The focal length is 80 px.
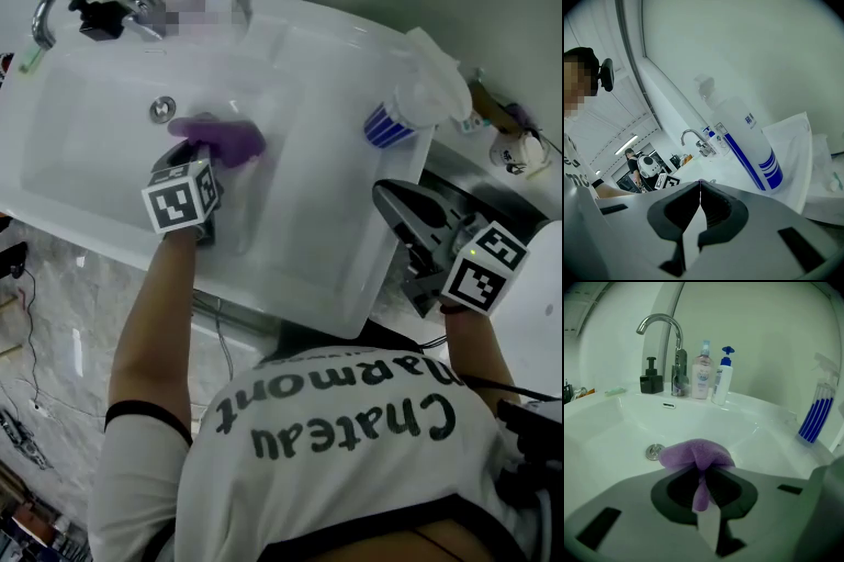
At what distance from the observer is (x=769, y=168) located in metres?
0.105

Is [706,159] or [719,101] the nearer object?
[719,101]

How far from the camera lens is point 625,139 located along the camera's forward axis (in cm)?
260.8

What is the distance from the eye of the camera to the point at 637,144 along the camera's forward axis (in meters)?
3.632

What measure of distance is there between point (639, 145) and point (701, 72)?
4.669 meters

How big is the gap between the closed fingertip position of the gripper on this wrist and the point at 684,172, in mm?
749

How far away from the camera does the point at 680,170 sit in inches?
34.65

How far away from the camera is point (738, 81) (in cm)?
38.5

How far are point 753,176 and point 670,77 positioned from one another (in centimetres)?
116.9

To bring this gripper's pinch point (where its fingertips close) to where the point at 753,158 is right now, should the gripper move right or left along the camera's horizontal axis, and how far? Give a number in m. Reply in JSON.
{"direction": "right", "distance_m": 0.081}

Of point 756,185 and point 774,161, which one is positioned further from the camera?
point 756,185

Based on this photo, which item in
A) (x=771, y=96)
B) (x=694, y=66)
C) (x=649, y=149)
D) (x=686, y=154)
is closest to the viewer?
(x=771, y=96)

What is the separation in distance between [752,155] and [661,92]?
107.5 cm

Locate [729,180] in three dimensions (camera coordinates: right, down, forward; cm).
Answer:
(8.7, 13.8, 25.8)

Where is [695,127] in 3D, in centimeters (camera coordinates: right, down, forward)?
(-9.4, -13.5, 85.5)

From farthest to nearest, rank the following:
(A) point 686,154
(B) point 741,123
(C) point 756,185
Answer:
1. (A) point 686,154
2. (C) point 756,185
3. (B) point 741,123

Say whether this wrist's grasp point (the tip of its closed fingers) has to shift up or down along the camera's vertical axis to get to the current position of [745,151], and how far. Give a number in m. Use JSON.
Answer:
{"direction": "up", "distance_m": 0.039}

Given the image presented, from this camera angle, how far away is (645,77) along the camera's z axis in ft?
3.060

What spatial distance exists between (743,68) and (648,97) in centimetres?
257.3

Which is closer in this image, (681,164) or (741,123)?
(741,123)

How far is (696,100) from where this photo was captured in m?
0.767

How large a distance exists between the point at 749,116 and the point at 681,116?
82.2 centimetres

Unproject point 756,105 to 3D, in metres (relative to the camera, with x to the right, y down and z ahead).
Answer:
(0.297, -0.192, 0.403)

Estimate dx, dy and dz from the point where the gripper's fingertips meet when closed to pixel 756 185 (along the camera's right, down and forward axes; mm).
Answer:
(112, 34, 29)

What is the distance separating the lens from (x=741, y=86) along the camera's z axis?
1.294ft

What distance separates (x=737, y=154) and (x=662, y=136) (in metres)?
4.449

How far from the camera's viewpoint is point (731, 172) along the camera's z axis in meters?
0.284
